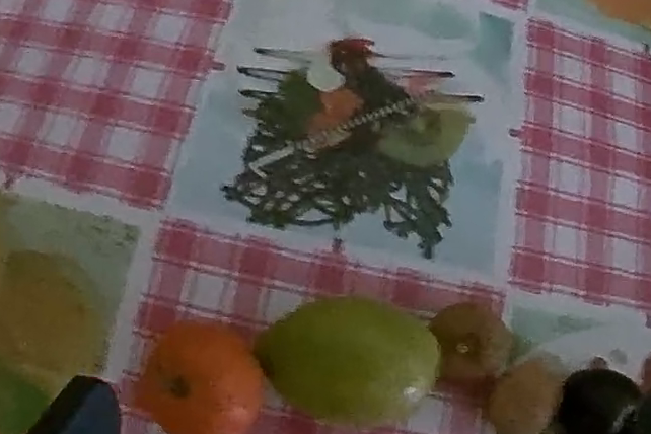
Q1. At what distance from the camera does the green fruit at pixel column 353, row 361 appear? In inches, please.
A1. Around 6.6 in.

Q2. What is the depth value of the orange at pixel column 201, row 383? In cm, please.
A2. That's 16.0 cm.

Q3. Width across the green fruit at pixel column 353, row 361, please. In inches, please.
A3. 1.4 in

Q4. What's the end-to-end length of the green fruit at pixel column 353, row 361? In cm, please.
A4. It's 5.2 cm long.

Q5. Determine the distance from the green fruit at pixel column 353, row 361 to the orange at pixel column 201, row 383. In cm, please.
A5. That's roughly 4.2 cm.

